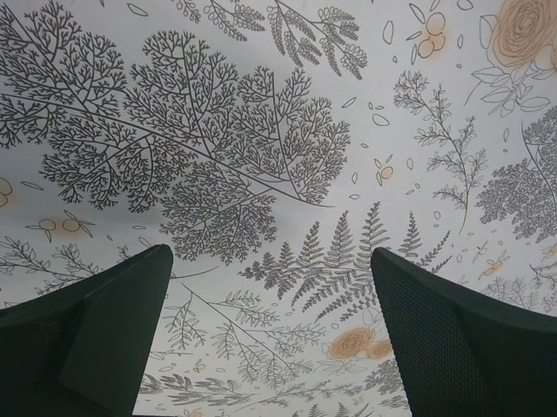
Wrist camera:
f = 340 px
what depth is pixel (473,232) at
Approximately 239 mm
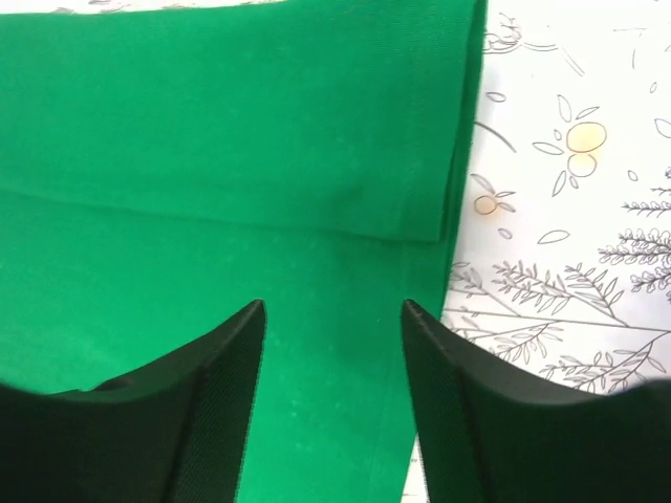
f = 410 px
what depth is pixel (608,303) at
Approximately 164 mm
